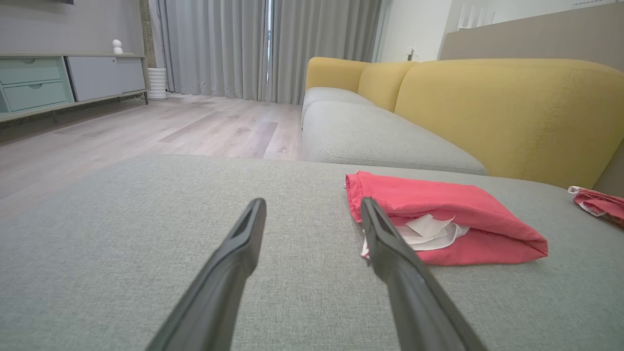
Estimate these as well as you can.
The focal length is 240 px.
(1) Say whether the point at (569,236) sits closer to the lens than the point at (342,76) does.
Solution: Yes.
(2) How far does the camera sit from the point at (90,287)? Round it.
Solution: About 0.19 m.
(3) From where this photo was taken, how far away is the point at (162,89)? Round it.
Solution: About 2.83 m.
(4) What's the range from the camera to the point at (195,124)? Round it.
Solution: About 2.04 m.
